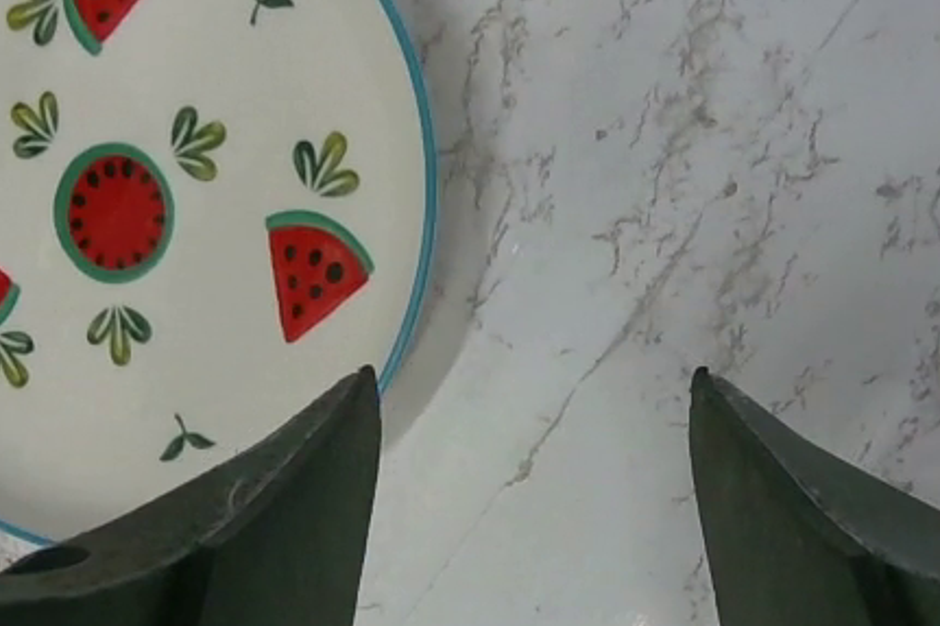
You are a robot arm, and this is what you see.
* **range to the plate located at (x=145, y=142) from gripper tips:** 17 cm.
